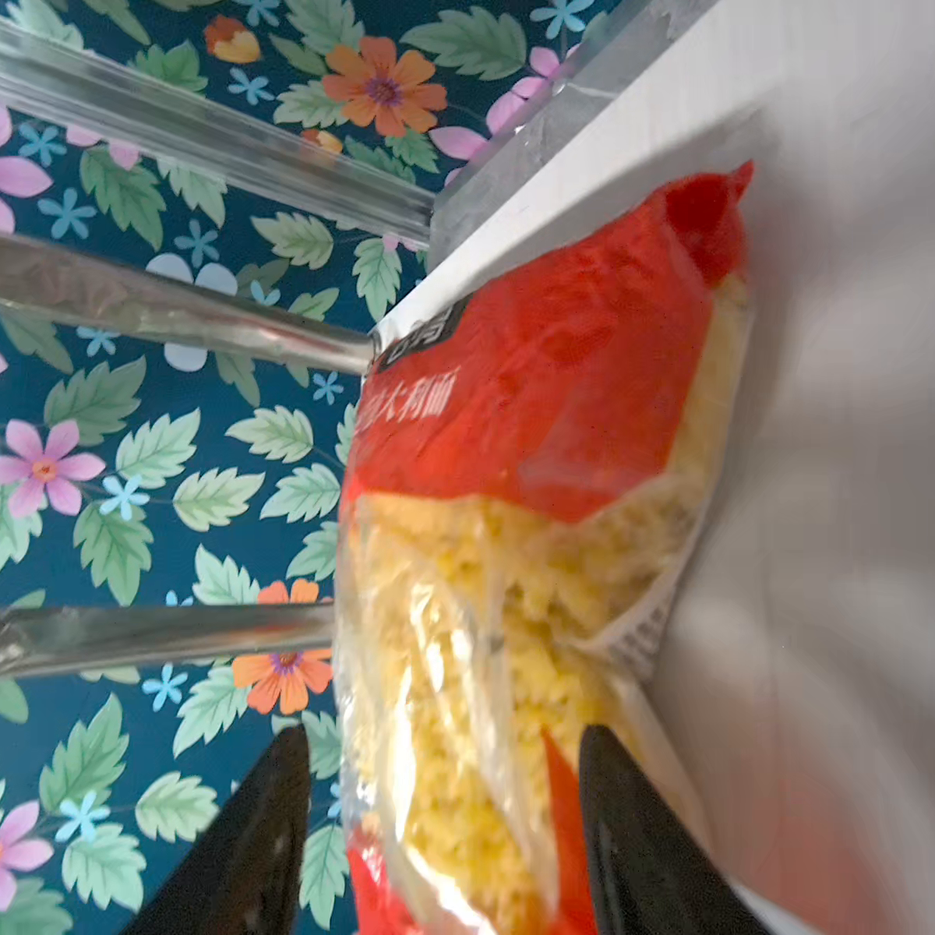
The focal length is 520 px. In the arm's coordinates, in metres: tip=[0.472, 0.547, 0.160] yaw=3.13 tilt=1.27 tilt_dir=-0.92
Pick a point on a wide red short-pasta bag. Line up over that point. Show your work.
Wide red short-pasta bag: pixel (547, 411)
Where the gripper would land: (490, 746)
Gap right in the picture ≈ 0.018 m
Gap up in the picture ≈ 0.059 m
Picture right, in the arm's axes = (cos(yaw), sin(yaw)) = (cos(3.13), sin(3.13)) = (-1.000, 0.012)
Picture up, in the arm's axes = (-sin(yaw), cos(yaw)) = (-0.012, -1.000)
Move = gap right × picture right + gap up × picture up = 0.018 × (-1.000, 0.012) + 0.059 × (-0.012, -1.000) = (-0.019, -0.059) m
New position = tip + move = (0.472, 0.547) + (-0.019, -0.059) = (0.453, 0.488) m
Length of the move = √((-0.019)² + (-0.059)²) = 0.062 m
Lined up before moving (within 0.02 m)? 0.062 ≥ 0.02, so no
